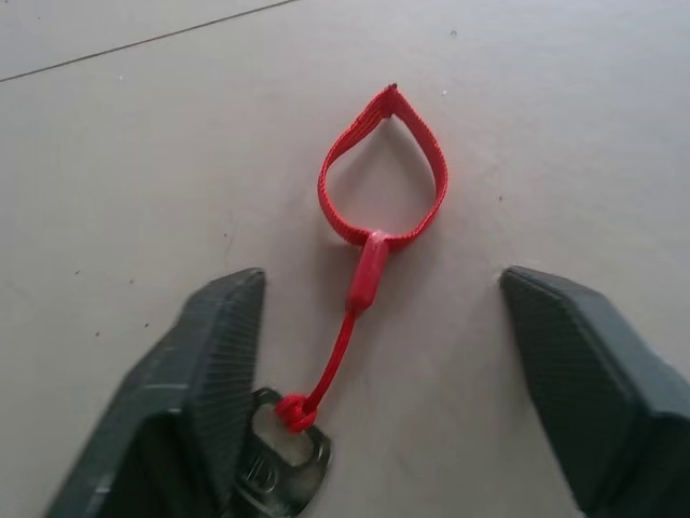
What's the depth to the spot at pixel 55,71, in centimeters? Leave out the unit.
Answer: 15.4
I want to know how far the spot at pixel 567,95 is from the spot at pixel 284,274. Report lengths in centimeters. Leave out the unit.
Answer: 9.4
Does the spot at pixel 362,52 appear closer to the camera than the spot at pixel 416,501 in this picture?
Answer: nope
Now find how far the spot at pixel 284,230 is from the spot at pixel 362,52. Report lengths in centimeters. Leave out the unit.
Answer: 6.4
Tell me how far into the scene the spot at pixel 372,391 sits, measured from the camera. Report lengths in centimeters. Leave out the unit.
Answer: 9.6
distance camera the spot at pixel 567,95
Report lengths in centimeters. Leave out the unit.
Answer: 12.1
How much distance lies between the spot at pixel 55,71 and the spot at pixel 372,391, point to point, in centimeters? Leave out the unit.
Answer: 15.9
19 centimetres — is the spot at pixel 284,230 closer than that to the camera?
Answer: yep
